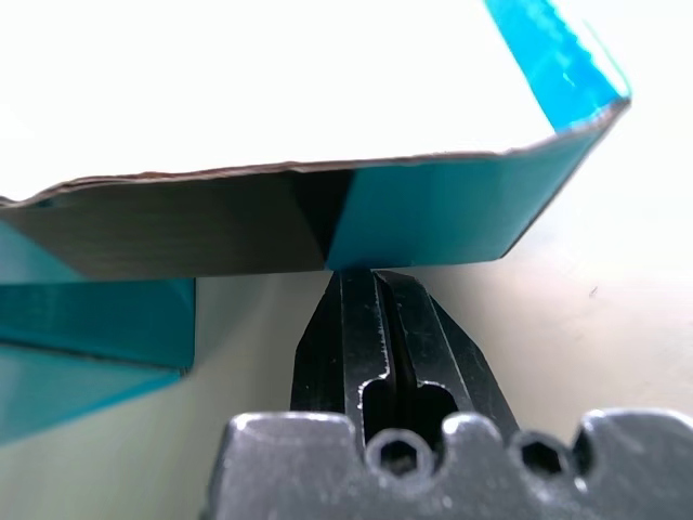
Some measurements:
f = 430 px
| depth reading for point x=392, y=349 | 2.7 inches |
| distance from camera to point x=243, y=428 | 2.0 inches |
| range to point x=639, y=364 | 3.6 inches |
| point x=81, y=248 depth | 3.1 inches |
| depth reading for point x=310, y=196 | 2.6 inches |
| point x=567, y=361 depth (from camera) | 3.8 inches |
